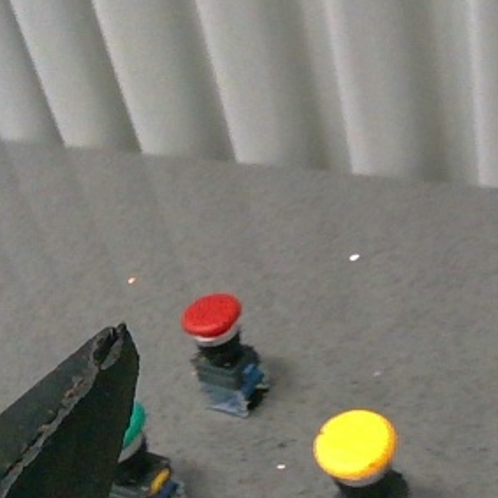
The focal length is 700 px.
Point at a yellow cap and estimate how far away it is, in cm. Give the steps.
Location: (352, 449)
Opposite edges: (314, 446), (395, 446)
Apparent size = 395 - 314 = 81 px
Actual size ≈ 3.8 cm
Depth = focal length * actual size / apparent size = 700 * 3.8 / 81 = 32.8 cm
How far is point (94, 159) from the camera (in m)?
0.887
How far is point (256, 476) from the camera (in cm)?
41.2
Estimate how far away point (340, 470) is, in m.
0.315
